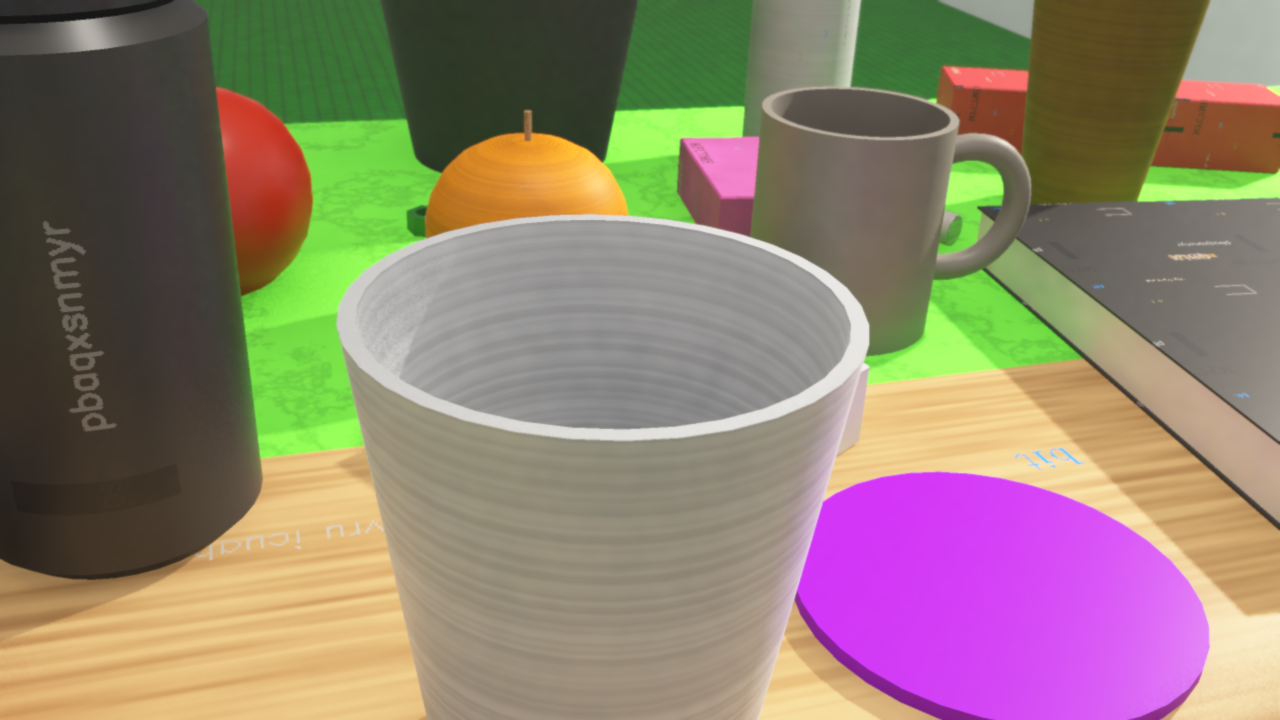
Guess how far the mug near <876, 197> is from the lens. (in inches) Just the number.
15.8
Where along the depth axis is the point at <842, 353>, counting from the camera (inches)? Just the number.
8.1
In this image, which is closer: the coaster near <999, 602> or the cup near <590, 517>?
cup
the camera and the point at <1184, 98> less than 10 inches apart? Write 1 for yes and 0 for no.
0
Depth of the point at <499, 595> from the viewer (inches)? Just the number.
7.3
